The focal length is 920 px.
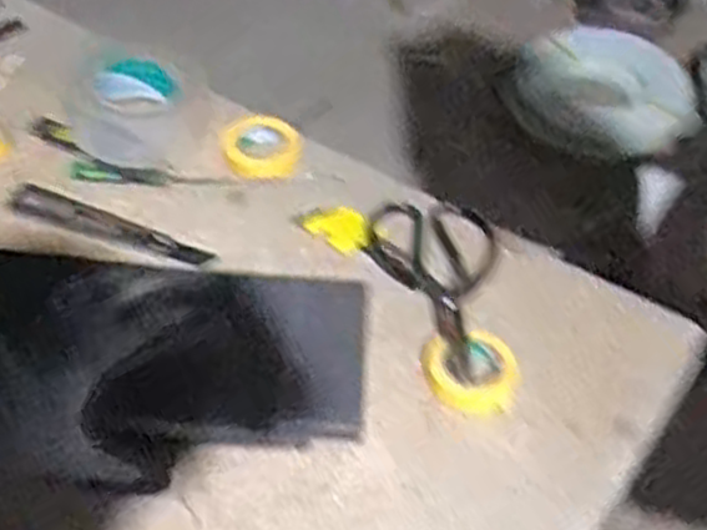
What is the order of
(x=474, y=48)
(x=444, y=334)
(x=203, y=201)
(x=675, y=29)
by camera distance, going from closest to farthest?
(x=444, y=334) < (x=203, y=201) < (x=474, y=48) < (x=675, y=29)

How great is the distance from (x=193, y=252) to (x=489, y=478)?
0.292 metres

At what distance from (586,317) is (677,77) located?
1511 mm

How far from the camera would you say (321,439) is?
2.015 ft

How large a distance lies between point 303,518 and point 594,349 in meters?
0.250

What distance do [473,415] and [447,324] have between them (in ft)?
0.248

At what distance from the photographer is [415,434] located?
626mm

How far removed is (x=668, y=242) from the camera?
33.61 inches

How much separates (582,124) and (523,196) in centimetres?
20.3

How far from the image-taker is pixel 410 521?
59.1 cm

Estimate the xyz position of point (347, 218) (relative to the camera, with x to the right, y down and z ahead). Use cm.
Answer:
(-0.5, -3.8, 76.4)

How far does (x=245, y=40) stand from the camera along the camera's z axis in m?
2.369

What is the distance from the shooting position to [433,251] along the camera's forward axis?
0.744 meters

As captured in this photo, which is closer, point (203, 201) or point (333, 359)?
point (333, 359)

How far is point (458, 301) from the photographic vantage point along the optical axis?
2.299 ft

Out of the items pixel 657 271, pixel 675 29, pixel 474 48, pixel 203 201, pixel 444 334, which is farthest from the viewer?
pixel 675 29

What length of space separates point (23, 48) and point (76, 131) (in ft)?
0.572

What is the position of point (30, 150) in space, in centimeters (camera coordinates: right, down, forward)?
(-28.4, -10.1, 79.5)

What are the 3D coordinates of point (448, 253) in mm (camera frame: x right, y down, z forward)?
(76, -9, 746)

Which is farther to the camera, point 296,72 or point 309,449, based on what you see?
point 296,72

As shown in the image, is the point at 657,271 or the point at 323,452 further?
the point at 657,271

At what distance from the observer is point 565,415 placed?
64.0 centimetres

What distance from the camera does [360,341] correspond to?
65.2 centimetres
